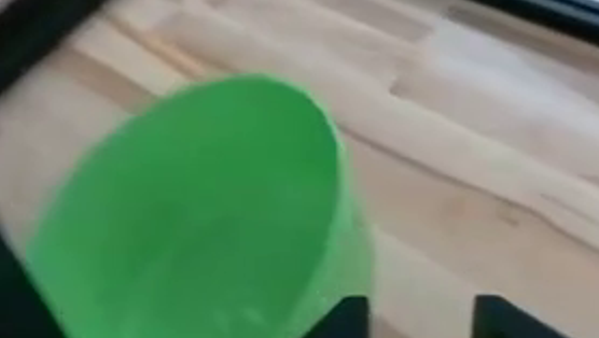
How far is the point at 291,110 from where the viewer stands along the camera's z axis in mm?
216

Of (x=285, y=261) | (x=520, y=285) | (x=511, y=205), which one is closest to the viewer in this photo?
(x=285, y=261)

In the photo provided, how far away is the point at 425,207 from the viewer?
417mm

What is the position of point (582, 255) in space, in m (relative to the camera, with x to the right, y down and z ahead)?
(0.155, 0.047, 0.368)

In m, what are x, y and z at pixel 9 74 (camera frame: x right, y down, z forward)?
(-0.235, -0.076, 0.604)

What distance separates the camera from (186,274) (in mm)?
244

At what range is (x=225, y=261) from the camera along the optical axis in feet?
0.785

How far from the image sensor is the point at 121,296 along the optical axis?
9.52 inches

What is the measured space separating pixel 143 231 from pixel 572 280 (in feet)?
0.762

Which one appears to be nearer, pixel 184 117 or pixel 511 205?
pixel 184 117

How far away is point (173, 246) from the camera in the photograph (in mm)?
250

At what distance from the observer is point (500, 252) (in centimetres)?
38.4

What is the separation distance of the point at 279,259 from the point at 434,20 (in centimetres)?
32.8

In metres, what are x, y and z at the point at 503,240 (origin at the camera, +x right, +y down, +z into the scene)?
(0.116, 0.040, 0.388)

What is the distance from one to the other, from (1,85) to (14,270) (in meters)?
0.430

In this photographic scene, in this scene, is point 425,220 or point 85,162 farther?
point 425,220

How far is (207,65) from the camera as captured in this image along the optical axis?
1.809 ft

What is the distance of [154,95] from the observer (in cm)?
55.0

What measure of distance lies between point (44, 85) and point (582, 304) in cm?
45.2

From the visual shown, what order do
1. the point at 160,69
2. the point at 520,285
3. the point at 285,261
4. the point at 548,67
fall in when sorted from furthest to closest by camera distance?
the point at 160,69, the point at 548,67, the point at 520,285, the point at 285,261

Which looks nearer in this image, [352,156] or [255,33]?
[352,156]

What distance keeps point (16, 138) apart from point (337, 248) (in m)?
0.459

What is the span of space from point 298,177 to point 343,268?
2.38 inches
